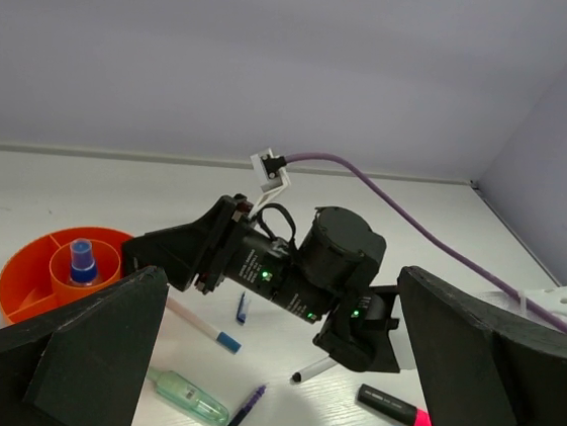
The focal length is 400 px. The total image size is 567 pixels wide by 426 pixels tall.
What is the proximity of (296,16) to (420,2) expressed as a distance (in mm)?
222

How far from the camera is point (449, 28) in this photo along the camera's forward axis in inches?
28.75

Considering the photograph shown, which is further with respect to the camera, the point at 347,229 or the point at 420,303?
the point at 347,229

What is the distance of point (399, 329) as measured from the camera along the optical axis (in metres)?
0.344

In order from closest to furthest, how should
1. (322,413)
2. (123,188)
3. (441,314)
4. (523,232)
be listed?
(441,314) → (322,413) → (123,188) → (523,232)

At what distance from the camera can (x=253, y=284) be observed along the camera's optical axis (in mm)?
381

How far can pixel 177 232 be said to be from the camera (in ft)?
1.223

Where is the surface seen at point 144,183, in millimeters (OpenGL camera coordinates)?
(-230, 48, -662)

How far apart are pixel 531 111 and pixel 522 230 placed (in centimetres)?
28.1

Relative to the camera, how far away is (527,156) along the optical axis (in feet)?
3.029

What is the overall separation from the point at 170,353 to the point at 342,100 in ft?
1.832

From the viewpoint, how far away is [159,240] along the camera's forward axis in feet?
1.252

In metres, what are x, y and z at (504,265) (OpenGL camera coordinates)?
(0.450, -0.107, -0.780)

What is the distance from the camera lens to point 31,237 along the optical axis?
1.723 feet

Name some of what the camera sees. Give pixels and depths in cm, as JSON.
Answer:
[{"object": "purple pen", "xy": [232, 424], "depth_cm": 41.2}, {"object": "black-tipped white pen", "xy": [319, 366], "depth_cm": 49.3}, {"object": "pink-capped black highlighter", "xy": [393, 408], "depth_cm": 46.6}, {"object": "green marker", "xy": [185, 399], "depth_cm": 41.3}, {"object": "blue-capped white pen", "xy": [201, 325], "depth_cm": 49.1}]

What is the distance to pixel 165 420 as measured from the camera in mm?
402

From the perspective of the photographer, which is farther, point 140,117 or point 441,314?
point 140,117

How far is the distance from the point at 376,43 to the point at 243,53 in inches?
9.50
